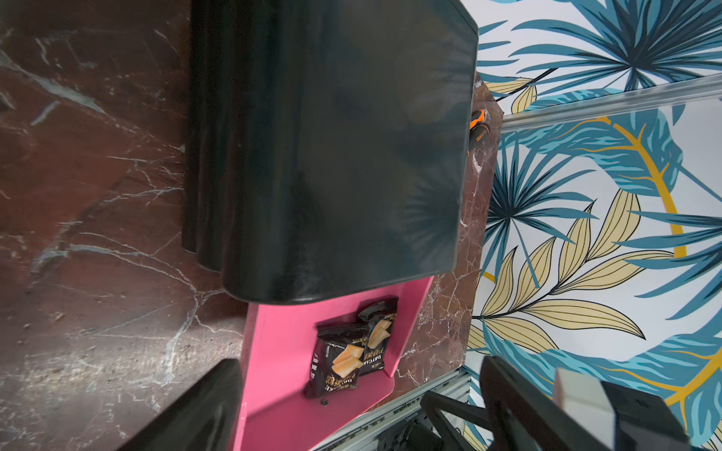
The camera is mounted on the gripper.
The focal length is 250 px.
Measured sideways from the fingers, the position of the pink plastic drawer at (287, 421) is 6.2 cm left.
The remaining forward travel before the fingers are even with the pink plastic drawer at (287, 421) is 5.8 cm.
In this camera frame, the fingers aim at the pink plastic drawer at (287, 421) once they move down.
